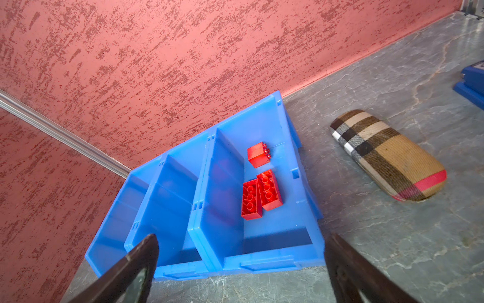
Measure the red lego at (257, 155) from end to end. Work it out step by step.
Actual size ≈ 4.8 cm
Endpoints: (248, 160), (269, 150)
Size in the image = √((269 - 248)² + (160 - 150)²) = 23 px
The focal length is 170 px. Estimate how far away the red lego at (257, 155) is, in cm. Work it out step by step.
Depth = focal length × actual size / size in the image = 170 × 4.8 / 23 = 35.5 cm
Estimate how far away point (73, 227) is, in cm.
62.8
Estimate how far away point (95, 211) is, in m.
0.699
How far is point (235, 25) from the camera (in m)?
0.392
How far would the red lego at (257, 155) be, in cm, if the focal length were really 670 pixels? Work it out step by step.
Depth = focal length × actual size / size in the image = 670 × 4.8 / 23 = 139.8 cm
